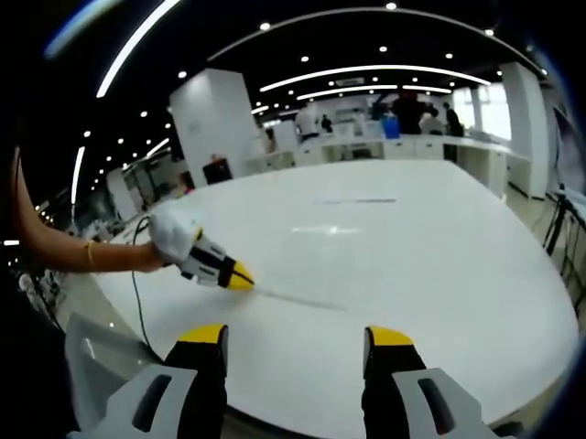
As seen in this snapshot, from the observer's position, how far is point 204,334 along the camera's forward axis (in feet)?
0.280

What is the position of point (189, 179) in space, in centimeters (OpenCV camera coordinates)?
(-160.3, -83.1, 262.1)

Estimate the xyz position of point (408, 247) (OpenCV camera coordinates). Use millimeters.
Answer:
(232, 28, 341)

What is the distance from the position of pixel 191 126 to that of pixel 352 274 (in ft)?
9.325

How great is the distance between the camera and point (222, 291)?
0.353m

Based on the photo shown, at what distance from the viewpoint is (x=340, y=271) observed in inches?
13.27

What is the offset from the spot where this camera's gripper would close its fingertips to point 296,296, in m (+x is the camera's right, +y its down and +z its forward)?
(-0.007, 0.050, 0.182)

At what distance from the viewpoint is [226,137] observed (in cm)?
229.2

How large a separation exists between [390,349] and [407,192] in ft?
2.052

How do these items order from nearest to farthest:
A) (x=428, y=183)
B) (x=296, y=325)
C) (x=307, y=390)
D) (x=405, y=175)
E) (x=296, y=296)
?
(x=307, y=390) → (x=296, y=325) → (x=296, y=296) → (x=428, y=183) → (x=405, y=175)

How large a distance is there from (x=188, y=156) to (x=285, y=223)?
8.522ft

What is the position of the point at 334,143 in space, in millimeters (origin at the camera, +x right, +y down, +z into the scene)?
(503, -1109, 2166)

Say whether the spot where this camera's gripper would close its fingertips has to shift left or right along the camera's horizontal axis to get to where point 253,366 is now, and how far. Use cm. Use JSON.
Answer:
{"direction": "left", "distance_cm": 6.5}

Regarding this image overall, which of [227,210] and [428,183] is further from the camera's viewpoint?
[227,210]

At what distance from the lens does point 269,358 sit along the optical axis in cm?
21.9

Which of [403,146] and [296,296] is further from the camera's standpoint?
[403,146]

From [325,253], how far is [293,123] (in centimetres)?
233.8

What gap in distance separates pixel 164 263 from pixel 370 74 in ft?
19.863

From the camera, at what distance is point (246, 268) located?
1.328 feet

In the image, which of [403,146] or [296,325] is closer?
[296,325]

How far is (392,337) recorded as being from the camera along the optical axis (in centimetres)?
7.8

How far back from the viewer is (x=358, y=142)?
2.042 meters

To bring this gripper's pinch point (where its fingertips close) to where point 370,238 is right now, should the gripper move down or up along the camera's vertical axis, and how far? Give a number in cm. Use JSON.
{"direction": "up", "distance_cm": 4.5}

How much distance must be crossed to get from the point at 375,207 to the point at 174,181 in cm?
485.7

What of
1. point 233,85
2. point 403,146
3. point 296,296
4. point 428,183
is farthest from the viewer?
point 233,85

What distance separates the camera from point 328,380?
177 millimetres

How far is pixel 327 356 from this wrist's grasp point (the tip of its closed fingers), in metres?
0.131
